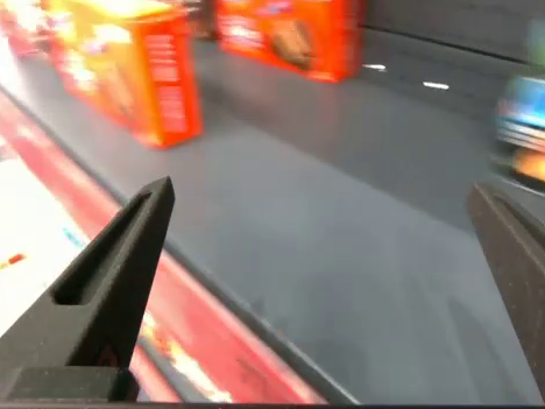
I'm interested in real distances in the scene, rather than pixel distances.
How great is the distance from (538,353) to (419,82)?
328mm

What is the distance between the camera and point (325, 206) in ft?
0.743

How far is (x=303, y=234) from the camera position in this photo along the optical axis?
20.8 centimetres

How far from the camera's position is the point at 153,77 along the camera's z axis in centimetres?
26.8

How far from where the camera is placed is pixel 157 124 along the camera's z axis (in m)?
0.286

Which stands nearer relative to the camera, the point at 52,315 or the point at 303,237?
the point at 52,315

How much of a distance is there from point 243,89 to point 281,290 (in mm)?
263

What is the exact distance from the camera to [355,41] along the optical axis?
389 mm

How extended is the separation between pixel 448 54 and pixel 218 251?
0.272 metres

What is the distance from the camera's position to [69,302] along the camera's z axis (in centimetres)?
8.2

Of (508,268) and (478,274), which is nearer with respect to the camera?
(508,268)

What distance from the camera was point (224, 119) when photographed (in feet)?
1.104

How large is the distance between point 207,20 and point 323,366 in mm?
463

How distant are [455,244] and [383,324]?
0.062m

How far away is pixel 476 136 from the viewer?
0.282 metres

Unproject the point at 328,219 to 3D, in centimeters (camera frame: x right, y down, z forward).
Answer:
(3.3, 0.9, 21.6)

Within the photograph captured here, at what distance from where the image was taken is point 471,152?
0.267 m

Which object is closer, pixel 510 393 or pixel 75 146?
pixel 510 393

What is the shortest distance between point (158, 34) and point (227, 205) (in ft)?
0.407

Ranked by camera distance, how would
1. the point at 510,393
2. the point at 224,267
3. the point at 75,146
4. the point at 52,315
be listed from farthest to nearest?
the point at 75,146
the point at 224,267
the point at 510,393
the point at 52,315

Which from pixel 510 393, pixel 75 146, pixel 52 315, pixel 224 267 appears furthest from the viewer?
pixel 75 146

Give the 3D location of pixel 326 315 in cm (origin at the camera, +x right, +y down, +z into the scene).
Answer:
(2.3, 4.7, 15.9)

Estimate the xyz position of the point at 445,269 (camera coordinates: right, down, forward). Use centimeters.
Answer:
(8.1, 3.1, 17.2)
